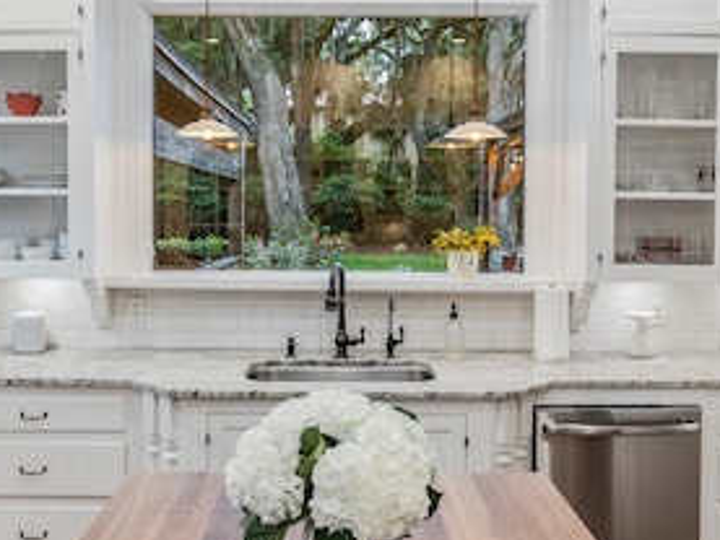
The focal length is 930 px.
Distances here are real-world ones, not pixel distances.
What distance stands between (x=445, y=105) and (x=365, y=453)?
10.0ft

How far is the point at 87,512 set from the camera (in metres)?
3.41

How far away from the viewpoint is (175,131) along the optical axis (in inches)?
162

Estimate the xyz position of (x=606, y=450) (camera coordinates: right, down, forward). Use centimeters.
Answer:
(88, 64, 341)

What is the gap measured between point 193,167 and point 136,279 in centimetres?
60

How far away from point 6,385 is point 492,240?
2.03m

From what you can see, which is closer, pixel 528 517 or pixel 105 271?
pixel 528 517

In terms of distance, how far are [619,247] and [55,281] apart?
233cm

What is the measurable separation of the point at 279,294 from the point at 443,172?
0.92 meters

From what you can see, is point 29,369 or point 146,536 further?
point 29,369

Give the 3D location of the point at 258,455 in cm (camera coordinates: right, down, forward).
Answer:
(-15, 26, 133)

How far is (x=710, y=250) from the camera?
12.3 ft

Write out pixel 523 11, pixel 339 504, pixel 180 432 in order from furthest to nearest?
pixel 523 11 > pixel 180 432 > pixel 339 504

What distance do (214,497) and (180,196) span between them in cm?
223

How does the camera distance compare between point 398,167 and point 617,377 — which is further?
point 398,167

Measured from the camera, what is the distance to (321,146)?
4174 mm

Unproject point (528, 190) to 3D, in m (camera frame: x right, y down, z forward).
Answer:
(0.73, -0.35, 4.03)

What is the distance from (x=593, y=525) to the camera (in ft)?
11.2

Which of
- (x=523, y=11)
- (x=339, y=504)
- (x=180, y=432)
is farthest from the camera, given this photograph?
(x=523, y=11)

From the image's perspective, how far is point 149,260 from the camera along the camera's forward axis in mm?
4014

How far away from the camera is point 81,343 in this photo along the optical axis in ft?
13.0

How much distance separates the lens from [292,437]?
1356 mm

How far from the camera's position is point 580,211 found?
380 centimetres
